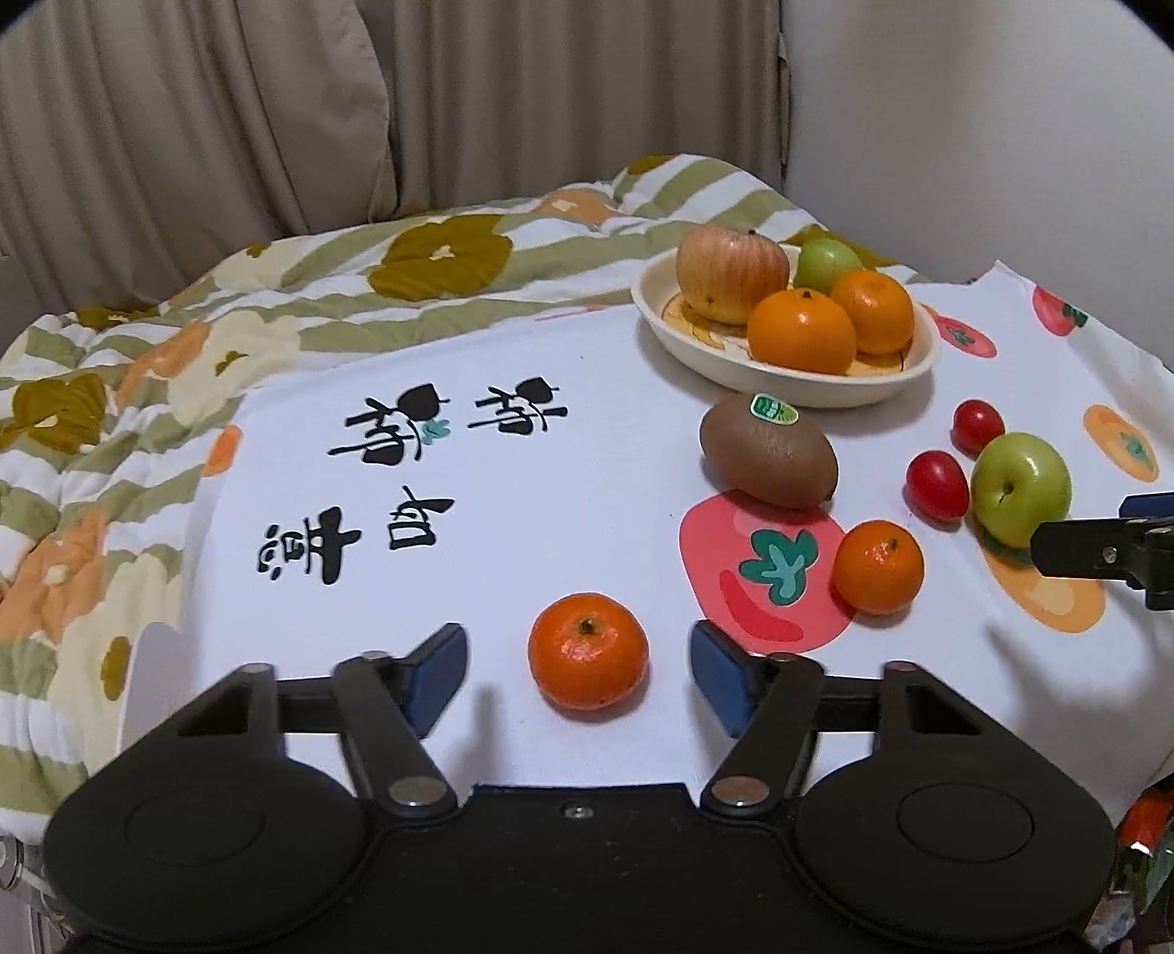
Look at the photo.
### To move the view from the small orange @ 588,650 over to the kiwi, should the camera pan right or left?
right

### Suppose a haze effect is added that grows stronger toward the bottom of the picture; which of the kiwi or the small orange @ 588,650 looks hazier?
the small orange

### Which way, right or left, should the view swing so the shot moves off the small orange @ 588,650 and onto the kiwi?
right

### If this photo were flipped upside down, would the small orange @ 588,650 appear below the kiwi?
no

